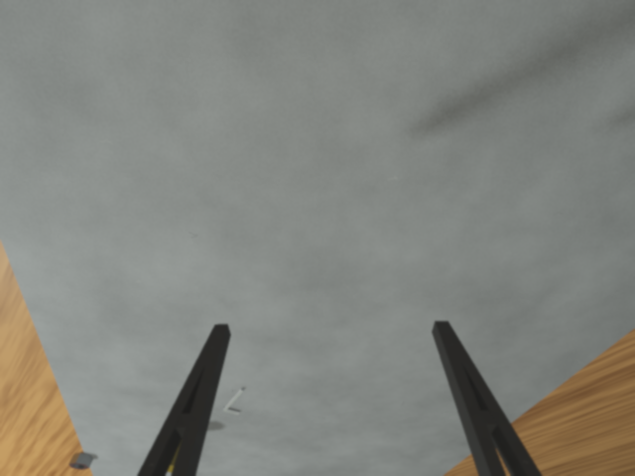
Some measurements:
Of point (620, 129) and the nut near (80, 461), the more remote from the camera is the nut near (80, 461).
The straight-line distance between point (156, 248) and the hex key near (231, 402) is 154 millimeters.
The depth of the hex key near (231, 402) is 258 millimeters.
